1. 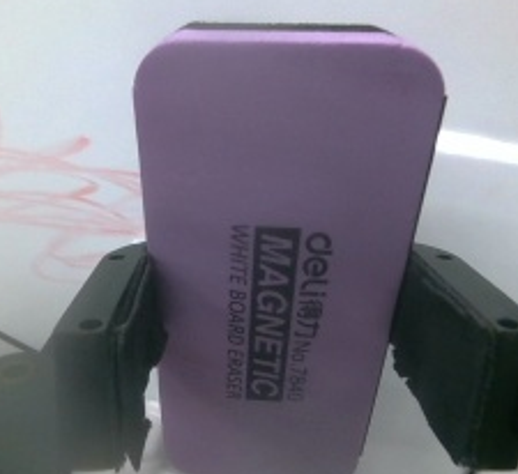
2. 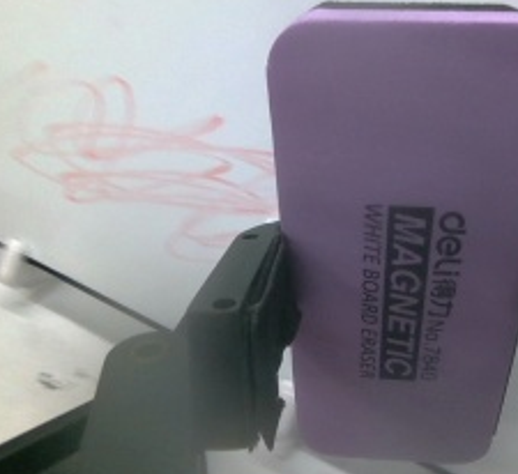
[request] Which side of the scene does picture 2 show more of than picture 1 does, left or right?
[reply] left
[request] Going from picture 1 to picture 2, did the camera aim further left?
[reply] yes
